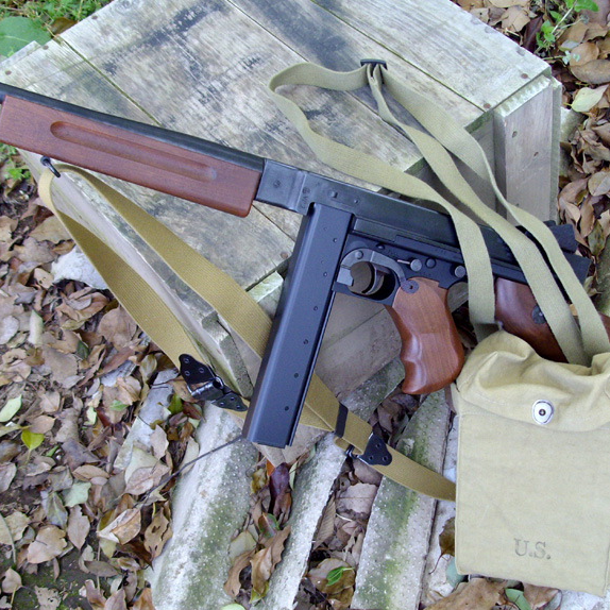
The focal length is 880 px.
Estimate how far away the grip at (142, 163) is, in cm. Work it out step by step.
Edges: (0, 117), (254, 195)
Physical size ≈ 22.7 cm
Size in pixels = sqrt((254 - 0)^2 + (195 - 117)^2) = 266 px
Distance = focal length * physical size / size in pixels = 880 * 22.7 / 266 = 75.1 cm
